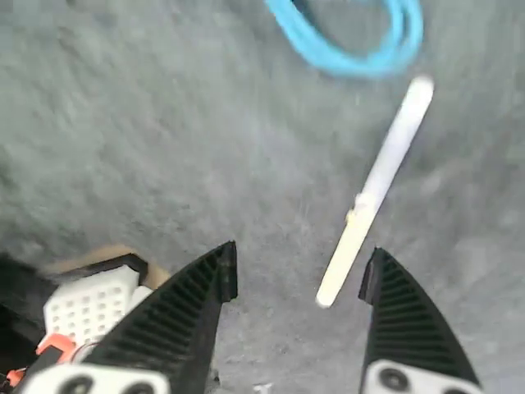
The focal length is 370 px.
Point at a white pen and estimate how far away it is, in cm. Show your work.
Pixel: (378, 188)
Endpoints: (318, 305), (428, 77)
Size in the image = sqrt((428 - 318)**2 + (305 - 77)**2) = 253 px
Real size ~ 14.9 cm
Depth = focal length * real size / size in the image = 370 * 14.9 / 253 = 21.8 cm
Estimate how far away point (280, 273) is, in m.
0.23
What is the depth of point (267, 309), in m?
0.24
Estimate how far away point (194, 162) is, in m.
0.20
